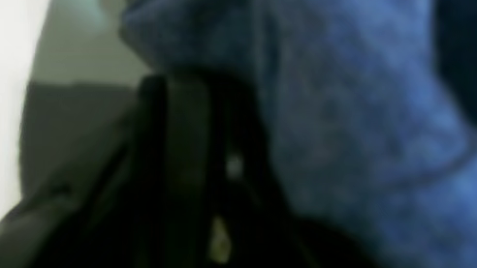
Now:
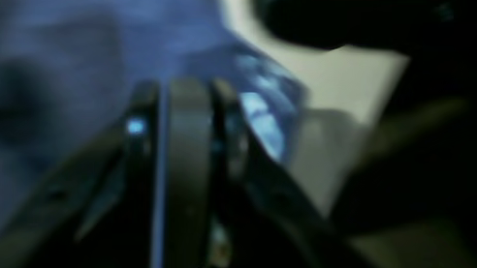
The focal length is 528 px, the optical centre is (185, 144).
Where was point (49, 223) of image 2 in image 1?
on the gripper
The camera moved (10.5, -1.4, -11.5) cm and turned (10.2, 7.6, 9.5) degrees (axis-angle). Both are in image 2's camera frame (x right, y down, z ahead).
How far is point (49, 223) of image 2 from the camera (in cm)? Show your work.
Match in image 1: it moves with the camera, so can't triangulate
Estimated depth ≈ 7.7 cm
